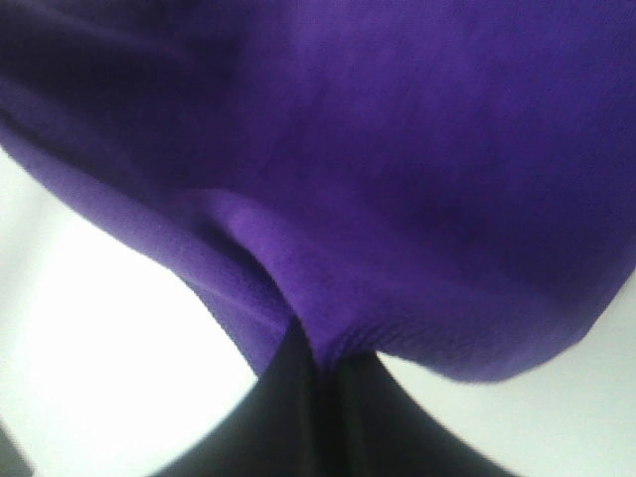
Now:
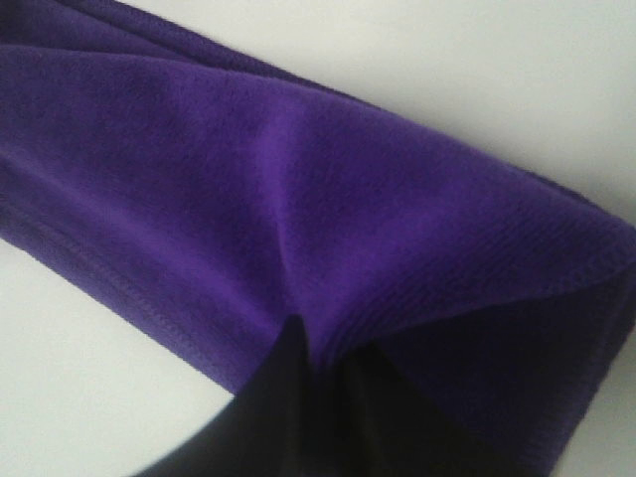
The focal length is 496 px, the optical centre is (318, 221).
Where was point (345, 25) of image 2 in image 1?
out of view
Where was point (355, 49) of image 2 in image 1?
out of view
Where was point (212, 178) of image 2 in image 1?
out of view
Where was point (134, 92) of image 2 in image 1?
out of view
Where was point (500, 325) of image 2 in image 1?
out of view
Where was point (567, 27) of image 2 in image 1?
out of view
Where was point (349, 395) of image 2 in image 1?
on the gripper
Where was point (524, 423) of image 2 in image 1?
out of view
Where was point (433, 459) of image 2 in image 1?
on the gripper
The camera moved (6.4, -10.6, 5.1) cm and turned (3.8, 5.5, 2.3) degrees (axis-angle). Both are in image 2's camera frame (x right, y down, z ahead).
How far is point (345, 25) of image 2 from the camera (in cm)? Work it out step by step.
Same point in image 1: out of view, so can't triangulate
Depth by eye ≈ 16.4 cm
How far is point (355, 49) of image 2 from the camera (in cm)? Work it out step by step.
Same point in image 1: out of view, so can't triangulate
Depth by eye ≈ 16.3 cm
